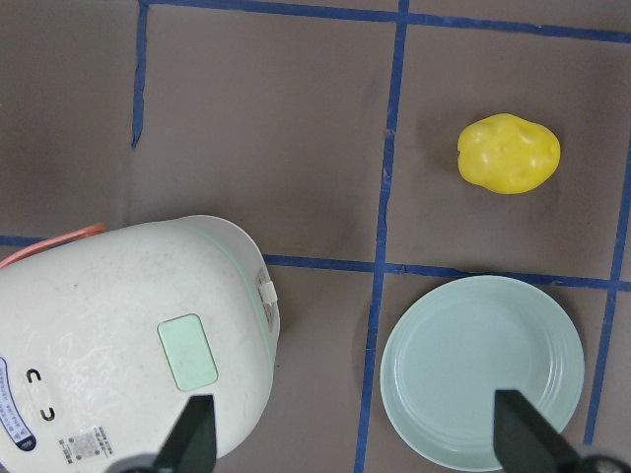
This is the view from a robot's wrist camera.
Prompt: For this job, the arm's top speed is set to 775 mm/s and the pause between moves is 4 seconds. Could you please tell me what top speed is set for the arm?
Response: 775 mm/s

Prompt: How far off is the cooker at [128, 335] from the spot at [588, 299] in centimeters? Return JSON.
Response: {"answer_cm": 42.8}

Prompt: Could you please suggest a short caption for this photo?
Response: White appliance, yellow object and pale plate

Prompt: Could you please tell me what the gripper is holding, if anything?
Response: Nothing

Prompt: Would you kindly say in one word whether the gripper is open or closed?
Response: Open

